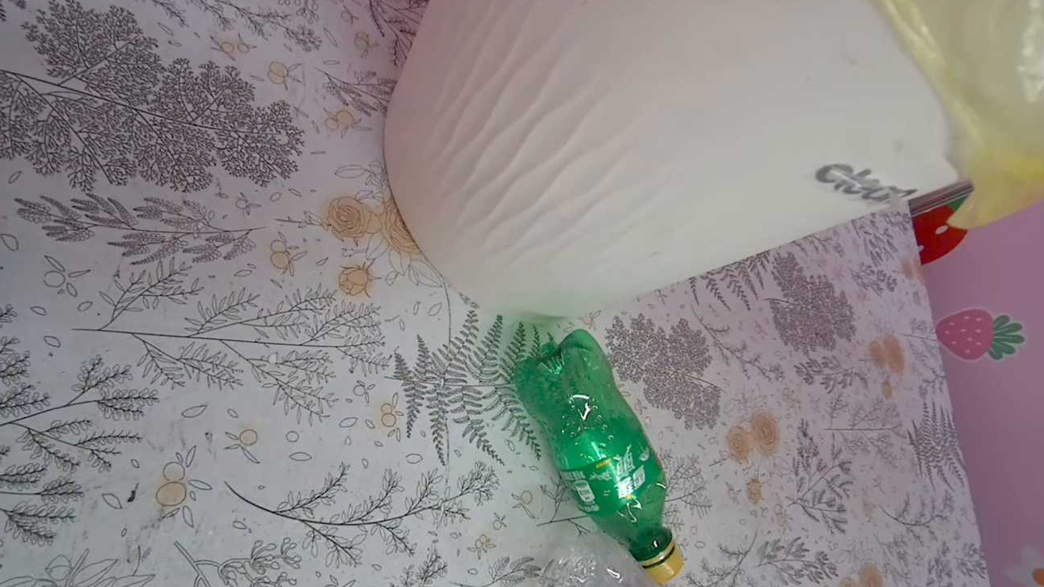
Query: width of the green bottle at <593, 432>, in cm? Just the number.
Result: 5.7
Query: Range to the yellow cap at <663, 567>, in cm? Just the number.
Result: 35.5
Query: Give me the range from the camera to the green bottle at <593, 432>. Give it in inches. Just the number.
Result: 13.2
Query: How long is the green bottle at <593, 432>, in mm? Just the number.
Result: 165
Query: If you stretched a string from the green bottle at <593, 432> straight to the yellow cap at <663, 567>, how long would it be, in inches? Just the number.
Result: 4.0
